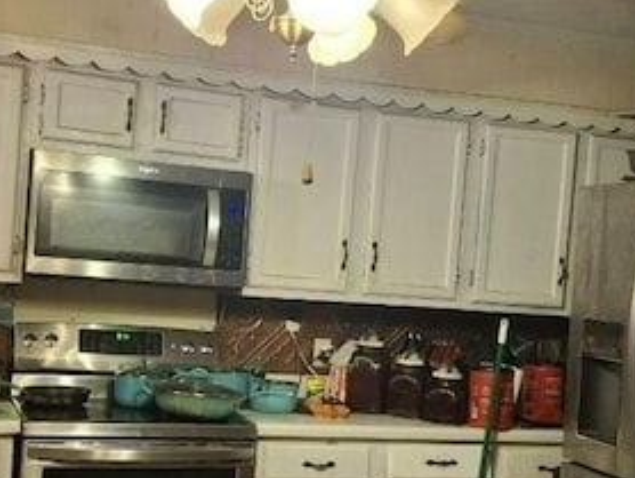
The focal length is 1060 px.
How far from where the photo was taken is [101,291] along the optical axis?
12.3 feet

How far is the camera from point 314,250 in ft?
12.3

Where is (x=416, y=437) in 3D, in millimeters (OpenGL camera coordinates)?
(339, -680, -3611)

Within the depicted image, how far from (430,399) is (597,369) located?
67cm

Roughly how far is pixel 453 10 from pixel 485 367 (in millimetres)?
2178

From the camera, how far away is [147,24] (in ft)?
11.9

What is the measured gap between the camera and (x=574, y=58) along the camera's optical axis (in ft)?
13.7

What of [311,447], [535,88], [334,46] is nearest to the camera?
[334,46]

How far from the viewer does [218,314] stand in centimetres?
389

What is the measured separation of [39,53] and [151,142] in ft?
1.50

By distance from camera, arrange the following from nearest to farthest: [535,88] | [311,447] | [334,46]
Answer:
1. [334,46]
2. [311,447]
3. [535,88]

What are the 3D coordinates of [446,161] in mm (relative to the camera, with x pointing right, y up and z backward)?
(472, 283, -3914)

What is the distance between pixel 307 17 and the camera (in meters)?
1.69

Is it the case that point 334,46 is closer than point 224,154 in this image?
Yes

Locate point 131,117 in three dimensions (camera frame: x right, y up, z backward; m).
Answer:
(-0.62, 0.40, -3.53)

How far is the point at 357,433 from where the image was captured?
11.6 ft

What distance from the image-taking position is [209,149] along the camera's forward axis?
363 cm

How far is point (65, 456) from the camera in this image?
3.15m

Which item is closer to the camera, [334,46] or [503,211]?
[334,46]

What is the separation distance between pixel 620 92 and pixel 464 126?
748 millimetres

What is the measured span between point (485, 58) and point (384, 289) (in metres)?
0.97

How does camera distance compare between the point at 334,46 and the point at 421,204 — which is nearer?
the point at 334,46

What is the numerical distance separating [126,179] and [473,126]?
1.31m
